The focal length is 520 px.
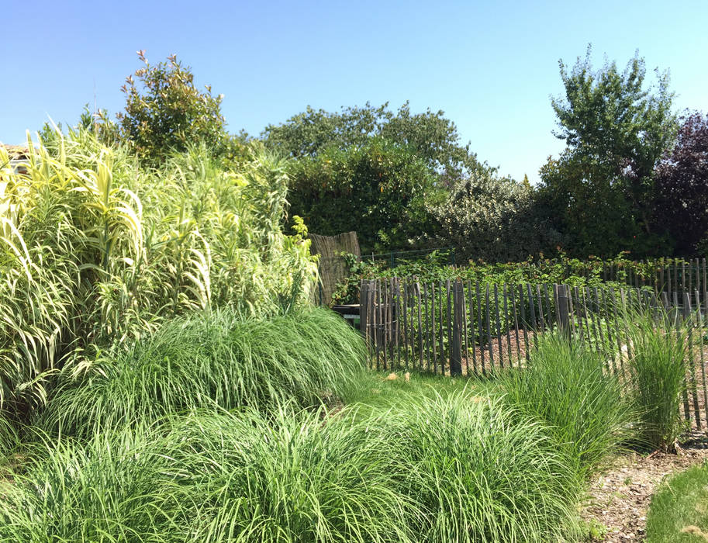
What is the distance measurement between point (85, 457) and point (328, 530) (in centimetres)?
132

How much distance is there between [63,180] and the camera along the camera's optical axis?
4.27 metres

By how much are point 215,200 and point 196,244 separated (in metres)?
1.00

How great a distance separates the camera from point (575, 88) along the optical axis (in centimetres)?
1600

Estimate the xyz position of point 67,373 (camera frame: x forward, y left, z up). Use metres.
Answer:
(4.17, 2.28, -0.81)

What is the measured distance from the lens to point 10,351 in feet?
13.0

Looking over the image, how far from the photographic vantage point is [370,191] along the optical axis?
13.3 metres

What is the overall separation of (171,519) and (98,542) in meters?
0.28

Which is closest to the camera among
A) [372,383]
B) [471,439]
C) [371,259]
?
[471,439]

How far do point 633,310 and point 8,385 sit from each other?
204 inches

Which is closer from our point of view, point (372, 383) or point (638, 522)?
point (638, 522)

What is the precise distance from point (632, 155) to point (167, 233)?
14080 millimetres

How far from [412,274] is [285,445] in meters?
7.24

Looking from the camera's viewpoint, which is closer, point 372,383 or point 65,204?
point 65,204

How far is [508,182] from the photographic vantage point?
44.9ft

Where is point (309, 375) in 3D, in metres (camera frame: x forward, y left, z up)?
(4.46, 0.38, -0.89)

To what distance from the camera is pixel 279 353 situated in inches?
168

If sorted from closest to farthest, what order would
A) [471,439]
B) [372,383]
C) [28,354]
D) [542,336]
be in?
[471,439]
[28,354]
[542,336]
[372,383]

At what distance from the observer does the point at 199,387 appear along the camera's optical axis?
3.74 metres

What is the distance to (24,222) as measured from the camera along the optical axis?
4199mm

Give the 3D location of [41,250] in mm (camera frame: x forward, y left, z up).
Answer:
(4105, 2453, 167)

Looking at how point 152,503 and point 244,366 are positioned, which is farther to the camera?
point 244,366

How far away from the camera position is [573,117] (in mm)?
15812
